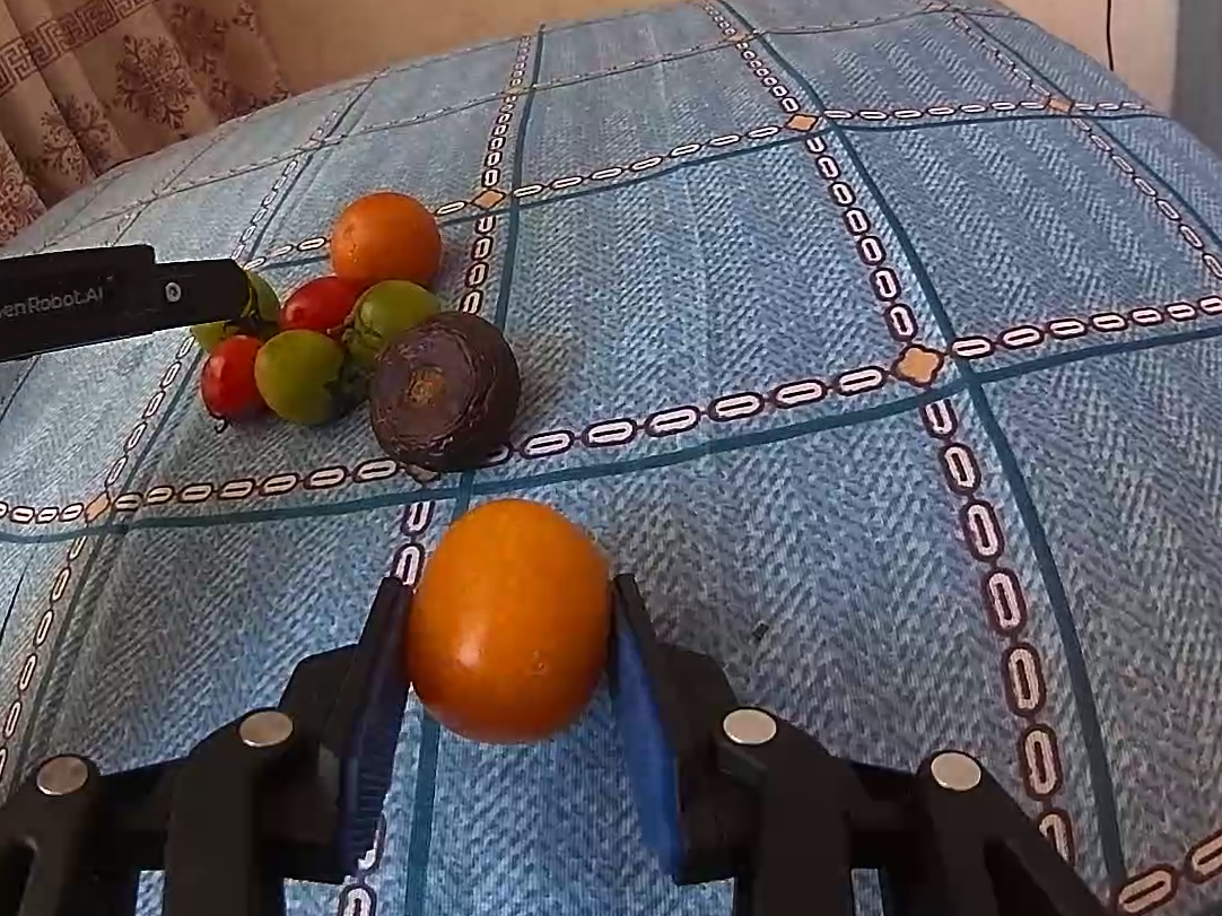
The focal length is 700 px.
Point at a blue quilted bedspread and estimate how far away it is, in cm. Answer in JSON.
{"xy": [950, 404], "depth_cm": 13.7}
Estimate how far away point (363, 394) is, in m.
0.204
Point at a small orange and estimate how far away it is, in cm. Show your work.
Location: (511, 599)
Endpoints: (410, 609), (607, 634)
Apparent span = sqrt((607 - 410)^2 + (634 - 609)^2) = 199 px
True span: about 3.1 cm
Distance from the camera = focal length * true span / apparent span = 700 * 3.1 / 199 = 10.9 cm
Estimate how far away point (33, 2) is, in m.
0.533
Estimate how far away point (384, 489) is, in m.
0.179
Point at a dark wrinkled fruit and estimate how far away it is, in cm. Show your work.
Location: (447, 380)
Endpoints: (425, 468), (466, 313)
Apparent span = sqrt((466 - 425)^2 + (468 - 313)^2) = 160 px
True span: about 4.0 cm
Distance from the camera = focal length * true span / apparent span = 700 * 4.0 / 160 = 17.5 cm
